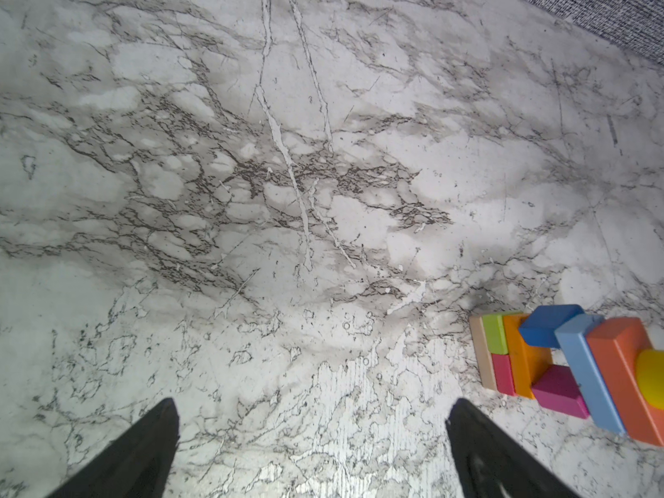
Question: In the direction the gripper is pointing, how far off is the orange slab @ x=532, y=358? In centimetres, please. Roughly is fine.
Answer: about 9 centimetres

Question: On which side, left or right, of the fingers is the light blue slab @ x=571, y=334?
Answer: right

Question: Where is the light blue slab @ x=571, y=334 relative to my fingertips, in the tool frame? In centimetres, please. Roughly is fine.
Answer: 17 centimetres to the right, 3 centimetres down and 7 centimetres forward

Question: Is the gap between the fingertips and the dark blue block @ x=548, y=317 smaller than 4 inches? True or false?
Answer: false

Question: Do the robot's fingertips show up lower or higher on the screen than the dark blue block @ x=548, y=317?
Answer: lower

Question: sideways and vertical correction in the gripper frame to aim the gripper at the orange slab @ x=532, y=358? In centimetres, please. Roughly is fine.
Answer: 17 centimetres to the right and 7 centimetres down

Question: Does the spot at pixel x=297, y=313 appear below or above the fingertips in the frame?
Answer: above

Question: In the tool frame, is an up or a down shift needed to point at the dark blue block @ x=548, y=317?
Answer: down

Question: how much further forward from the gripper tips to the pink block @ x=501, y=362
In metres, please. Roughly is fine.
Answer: about 0.11 metres

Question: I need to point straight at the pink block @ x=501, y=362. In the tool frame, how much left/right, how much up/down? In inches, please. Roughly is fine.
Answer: 6 inches to the right and 4 inches down

